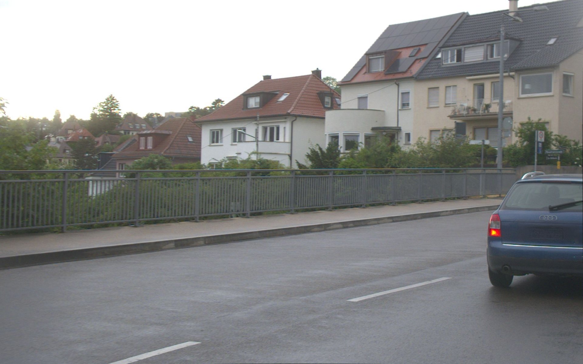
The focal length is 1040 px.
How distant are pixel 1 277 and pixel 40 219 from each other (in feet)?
19.9

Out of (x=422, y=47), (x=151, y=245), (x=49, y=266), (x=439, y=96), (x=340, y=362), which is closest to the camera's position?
(x=340, y=362)

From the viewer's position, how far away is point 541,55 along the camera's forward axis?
65.1 m

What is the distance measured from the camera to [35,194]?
19.8 m

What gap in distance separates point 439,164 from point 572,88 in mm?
27523

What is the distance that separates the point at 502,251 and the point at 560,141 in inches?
1925

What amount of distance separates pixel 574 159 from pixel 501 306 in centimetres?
4929

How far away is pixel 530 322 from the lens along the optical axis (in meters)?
10.9

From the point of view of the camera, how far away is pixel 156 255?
1741cm

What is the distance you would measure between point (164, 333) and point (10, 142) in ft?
38.9

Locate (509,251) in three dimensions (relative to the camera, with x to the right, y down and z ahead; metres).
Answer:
(2.48, 0.82, 11.74)

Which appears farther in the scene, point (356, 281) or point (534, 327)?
point (356, 281)

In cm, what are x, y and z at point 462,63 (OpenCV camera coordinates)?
(1189, -783, 7136)

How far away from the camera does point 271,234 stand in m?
22.0

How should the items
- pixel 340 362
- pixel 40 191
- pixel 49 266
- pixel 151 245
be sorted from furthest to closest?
pixel 40 191 → pixel 151 245 → pixel 49 266 → pixel 340 362

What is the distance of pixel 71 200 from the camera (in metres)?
20.3

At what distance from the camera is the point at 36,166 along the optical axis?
790 inches

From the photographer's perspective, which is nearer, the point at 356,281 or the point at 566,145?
the point at 356,281

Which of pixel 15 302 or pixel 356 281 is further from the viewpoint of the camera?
pixel 356 281

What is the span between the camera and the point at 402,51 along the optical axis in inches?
3042

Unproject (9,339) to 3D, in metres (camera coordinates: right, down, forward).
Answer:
(-2.41, 1.38, 8.95)

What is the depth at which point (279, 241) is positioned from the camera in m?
20.5

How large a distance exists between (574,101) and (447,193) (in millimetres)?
27255
